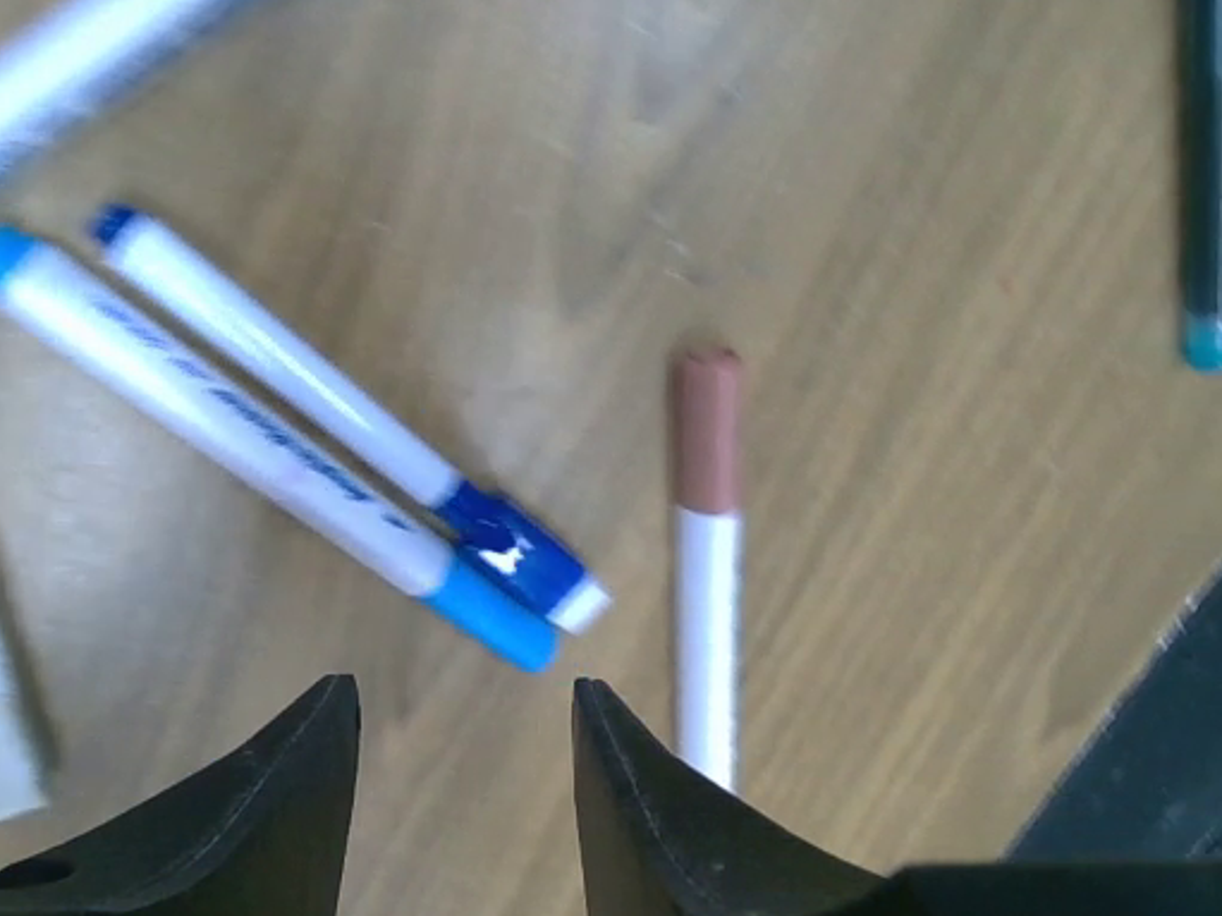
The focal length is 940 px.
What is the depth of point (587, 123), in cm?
15.7
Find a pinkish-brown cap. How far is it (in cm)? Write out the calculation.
Position in the image: (706, 376)
Edge pixels: (706, 350), (706, 513)
Apparent size = 513 - 350 = 163 px
True size ≈ 3.2 cm
Depth = focal length * true size / apparent size = 940 * 3.2 / 163 = 18.5 cm
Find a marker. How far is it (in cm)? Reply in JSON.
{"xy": [44, 290], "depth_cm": 14.2}
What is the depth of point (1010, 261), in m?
0.18
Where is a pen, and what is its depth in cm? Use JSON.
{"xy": [1218, 233], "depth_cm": 18.3}
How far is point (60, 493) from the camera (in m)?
0.17
